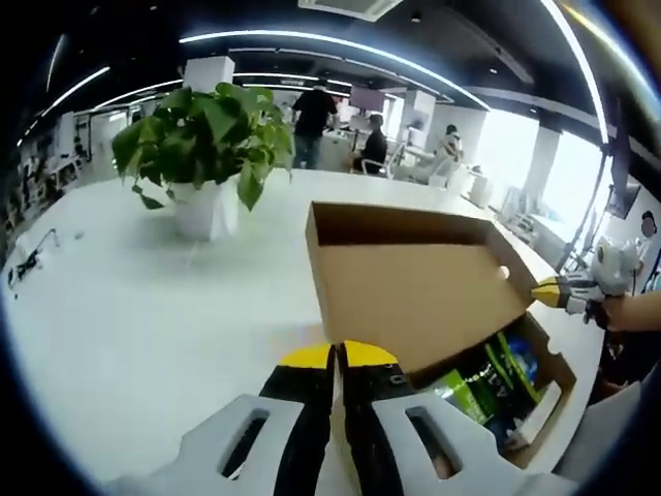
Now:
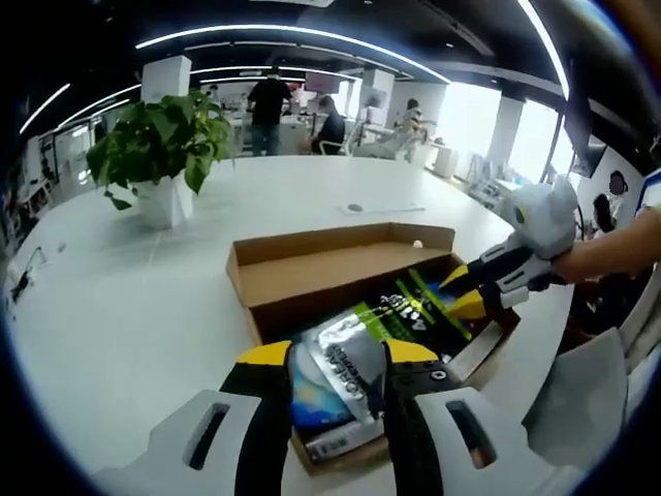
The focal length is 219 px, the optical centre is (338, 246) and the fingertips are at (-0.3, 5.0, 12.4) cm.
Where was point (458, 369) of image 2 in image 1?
[525, 432]
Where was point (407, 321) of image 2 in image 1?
[493, 389]
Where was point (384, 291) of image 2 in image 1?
[476, 361]
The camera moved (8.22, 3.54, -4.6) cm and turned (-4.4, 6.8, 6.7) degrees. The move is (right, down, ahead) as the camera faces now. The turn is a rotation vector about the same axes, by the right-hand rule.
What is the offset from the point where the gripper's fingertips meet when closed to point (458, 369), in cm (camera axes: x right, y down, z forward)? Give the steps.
Same point in image 1: (525, 432)
Lens distortion: too large to triangulate
Depth by eye ~ 17.2 cm
Right of the camera ~ 12.2 cm
Down from the camera ~ 12.6 cm
Offset = (right, down, depth) - fingertips = (12.2, 12.6, 17.2) - (-0.3, 5.0, 12.4) = (12.5, 7.6, 4.8) cm
Would the fingertips close on that exact spot? no
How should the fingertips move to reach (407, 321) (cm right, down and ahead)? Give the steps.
Same point in image 1: (493, 389)
Lens distortion: too large to triangulate
Depth by eye ~ 22.4 cm
Right of the camera ~ 7.7 cm
Down from the camera ~ 8.4 cm
Offset = (right, down, depth) - fingertips = (7.7, 8.4, 22.4) - (-0.3, 5.0, 12.4) = (8.0, 3.4, 10.0) cm
Would the fingertips close on that exact spot? no
